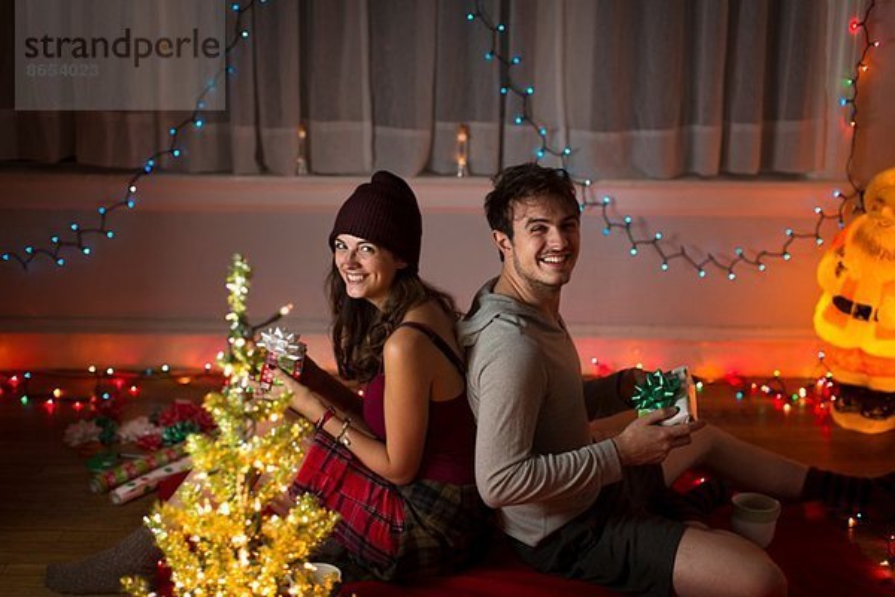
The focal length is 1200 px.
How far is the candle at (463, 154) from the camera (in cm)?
404.1
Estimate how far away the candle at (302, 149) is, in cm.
406.6
